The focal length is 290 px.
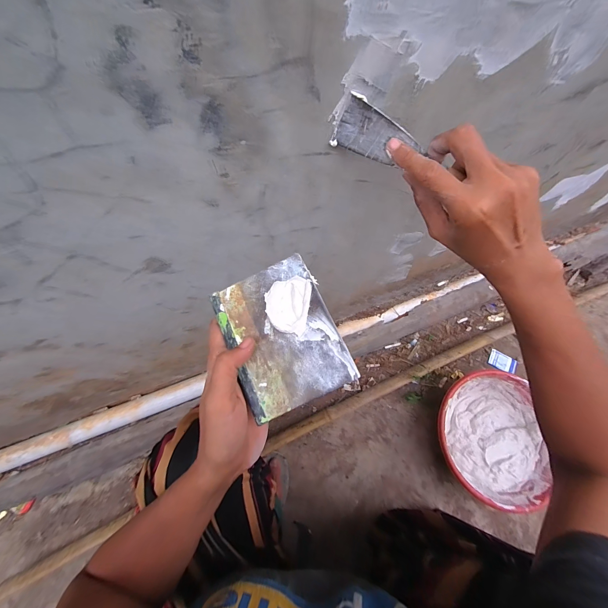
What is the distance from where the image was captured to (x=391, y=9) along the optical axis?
0.177 m

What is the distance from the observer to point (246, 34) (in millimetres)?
163

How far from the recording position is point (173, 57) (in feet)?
0.524

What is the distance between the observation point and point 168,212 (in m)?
0.252

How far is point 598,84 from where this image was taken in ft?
0.994

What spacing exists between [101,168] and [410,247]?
434 mm

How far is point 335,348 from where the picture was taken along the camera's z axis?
0.750 feet

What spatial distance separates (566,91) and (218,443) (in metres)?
0.471

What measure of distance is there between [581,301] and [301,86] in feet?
2.885

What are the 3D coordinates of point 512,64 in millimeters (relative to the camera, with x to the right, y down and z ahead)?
(179, -206, 245)

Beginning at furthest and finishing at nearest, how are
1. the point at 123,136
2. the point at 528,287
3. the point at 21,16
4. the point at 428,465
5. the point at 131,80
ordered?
the point at 428,465, the point at 528,287, the point at 123,136, the point at 131,80, the point at 21,16

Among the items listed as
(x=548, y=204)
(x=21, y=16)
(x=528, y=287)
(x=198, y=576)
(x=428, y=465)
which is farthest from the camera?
(x=428, y=465)

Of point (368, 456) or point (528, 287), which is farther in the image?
point (368, 456)

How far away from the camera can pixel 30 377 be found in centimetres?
40.9

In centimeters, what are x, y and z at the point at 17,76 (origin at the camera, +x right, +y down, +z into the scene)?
(-14.3, -11.4, 14.2)

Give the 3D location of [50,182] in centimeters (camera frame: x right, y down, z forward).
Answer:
(-17.1, -8.2, 19.3)

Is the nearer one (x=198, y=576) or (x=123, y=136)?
(x=123, y=136)

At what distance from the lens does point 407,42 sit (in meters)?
0.197

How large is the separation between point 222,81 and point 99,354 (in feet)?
1.378

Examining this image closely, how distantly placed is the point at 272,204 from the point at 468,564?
46.4 cm

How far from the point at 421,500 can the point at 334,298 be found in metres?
0.490

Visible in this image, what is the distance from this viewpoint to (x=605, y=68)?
28.6 centimetres
